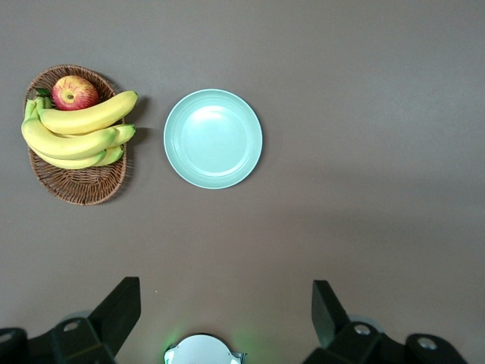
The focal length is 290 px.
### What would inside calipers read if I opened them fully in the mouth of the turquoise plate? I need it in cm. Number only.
18.6

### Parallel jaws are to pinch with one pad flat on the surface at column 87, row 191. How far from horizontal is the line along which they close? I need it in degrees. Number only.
57

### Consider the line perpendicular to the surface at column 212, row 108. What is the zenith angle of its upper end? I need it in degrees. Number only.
6

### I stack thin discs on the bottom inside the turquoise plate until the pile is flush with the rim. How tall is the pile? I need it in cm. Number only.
2.0

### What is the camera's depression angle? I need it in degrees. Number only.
78

